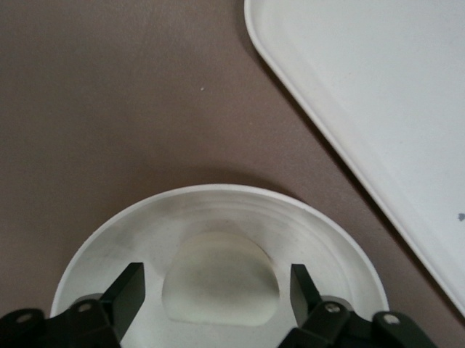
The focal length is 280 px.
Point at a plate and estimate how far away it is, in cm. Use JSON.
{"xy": [147, 233], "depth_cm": 16.8}
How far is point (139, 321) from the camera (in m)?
0.183
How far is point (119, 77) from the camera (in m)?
0.159
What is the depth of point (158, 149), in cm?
16.7
